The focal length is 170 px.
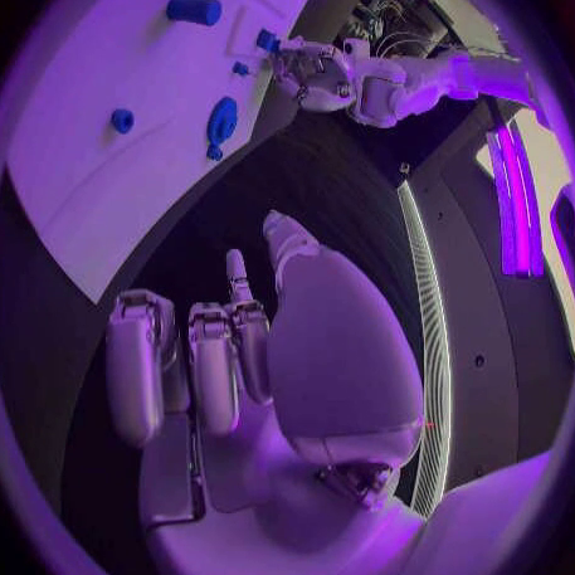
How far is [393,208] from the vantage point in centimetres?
178.8

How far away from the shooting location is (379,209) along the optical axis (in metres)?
1.530

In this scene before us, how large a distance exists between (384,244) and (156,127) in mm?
1585

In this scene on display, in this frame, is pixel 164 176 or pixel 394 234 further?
pixel 394 234

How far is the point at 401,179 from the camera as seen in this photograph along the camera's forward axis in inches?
83.13

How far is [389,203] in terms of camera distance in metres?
1.777

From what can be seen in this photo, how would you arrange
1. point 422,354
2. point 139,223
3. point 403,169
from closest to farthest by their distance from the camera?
point 139,223
point 422,354
point 403,169

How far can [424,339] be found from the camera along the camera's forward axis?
3.852 ft

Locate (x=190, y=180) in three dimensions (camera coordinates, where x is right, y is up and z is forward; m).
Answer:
(-0.151, 0.135, 0.221)

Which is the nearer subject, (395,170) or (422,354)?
(422,354)

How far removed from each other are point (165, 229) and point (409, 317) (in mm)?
1604

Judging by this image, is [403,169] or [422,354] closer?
[422,354]

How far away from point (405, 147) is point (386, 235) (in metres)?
1.484

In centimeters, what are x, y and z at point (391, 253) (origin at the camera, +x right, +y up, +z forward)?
(94.5, 24.5, 136.7)

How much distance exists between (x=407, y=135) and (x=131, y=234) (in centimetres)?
291.7

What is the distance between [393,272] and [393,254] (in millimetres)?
182

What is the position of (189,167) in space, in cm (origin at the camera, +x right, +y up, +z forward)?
(-14.1, 14.0, 19.9)

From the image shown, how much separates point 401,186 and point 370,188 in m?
1.078

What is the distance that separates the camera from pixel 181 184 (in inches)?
8.04

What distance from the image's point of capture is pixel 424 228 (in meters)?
1.523

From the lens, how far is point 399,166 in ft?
6.607

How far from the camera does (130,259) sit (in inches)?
6.81

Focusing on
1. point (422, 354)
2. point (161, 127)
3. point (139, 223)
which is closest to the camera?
point (161, 127)
